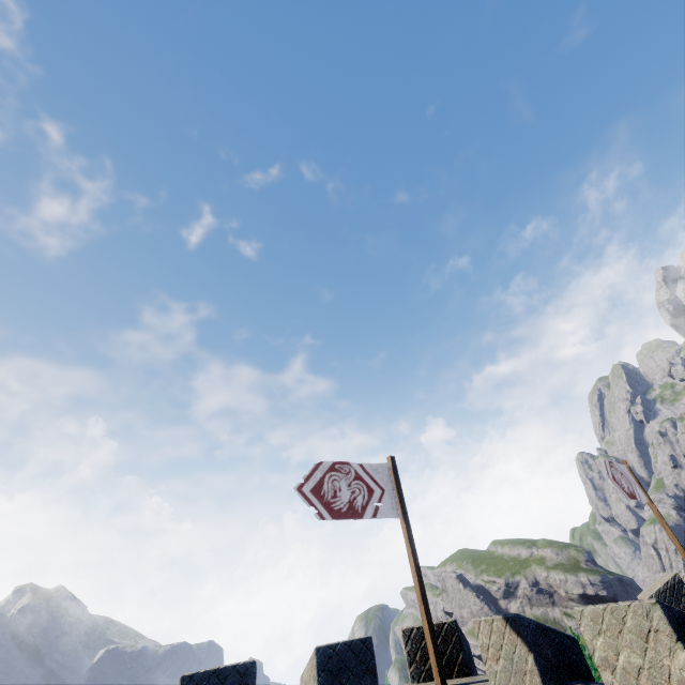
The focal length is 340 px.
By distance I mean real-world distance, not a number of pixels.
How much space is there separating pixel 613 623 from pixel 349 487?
5.35 m

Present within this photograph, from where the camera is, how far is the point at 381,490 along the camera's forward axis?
29.8ft

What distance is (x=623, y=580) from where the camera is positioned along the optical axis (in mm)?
75312

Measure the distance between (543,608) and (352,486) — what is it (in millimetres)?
97909

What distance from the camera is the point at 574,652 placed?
6176 millimetres

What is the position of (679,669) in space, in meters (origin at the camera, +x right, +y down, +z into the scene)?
(4.15, 4.03, 4.22)

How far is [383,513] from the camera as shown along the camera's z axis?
28.6 feet

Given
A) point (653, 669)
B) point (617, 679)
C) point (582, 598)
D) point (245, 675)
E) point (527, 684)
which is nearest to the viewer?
point (653, 669)

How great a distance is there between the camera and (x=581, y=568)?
253 feet

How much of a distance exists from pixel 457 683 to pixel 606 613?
13.0ft

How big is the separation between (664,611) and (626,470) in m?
11.9

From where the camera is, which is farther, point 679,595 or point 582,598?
point 582,598

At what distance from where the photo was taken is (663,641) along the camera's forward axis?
4.39 metres

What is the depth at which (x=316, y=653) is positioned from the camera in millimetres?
7090

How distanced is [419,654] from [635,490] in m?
10.7

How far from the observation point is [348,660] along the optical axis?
23.6ft

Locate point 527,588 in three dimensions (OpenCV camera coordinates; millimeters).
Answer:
(42721, 56837, 79250)

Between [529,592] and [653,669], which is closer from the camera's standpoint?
[653,669]

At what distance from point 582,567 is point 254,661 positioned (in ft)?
331

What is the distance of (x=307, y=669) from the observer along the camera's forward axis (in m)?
7.29

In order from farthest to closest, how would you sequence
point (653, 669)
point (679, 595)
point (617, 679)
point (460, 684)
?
point (679, 595) > point (460, 684) > point (617, 679) > point (653, 669)

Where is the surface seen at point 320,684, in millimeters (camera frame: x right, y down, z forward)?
(-436, 6794, 6805)

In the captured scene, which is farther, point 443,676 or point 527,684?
point 443,676
